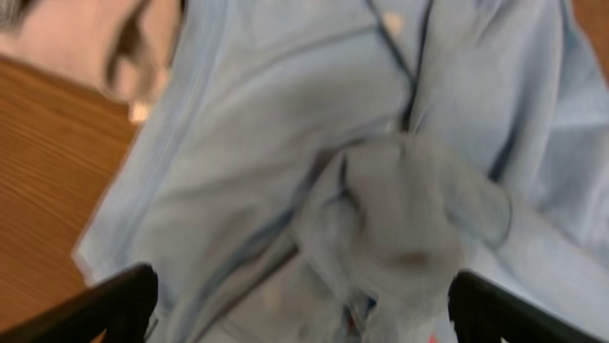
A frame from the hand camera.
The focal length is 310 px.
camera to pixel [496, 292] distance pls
~76 millimetres
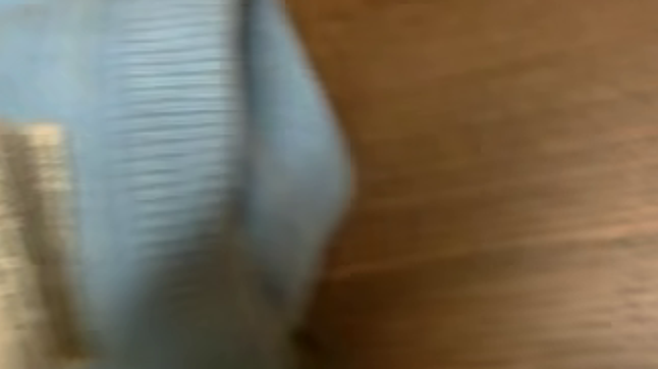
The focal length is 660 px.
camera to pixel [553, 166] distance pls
~196 millimetres
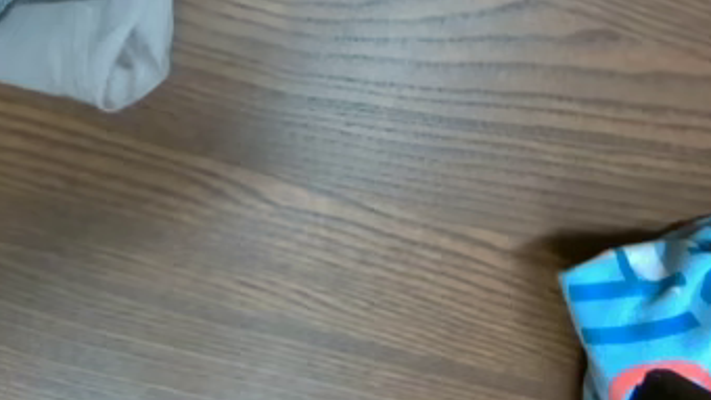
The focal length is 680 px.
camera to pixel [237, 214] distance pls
~334 millimetres
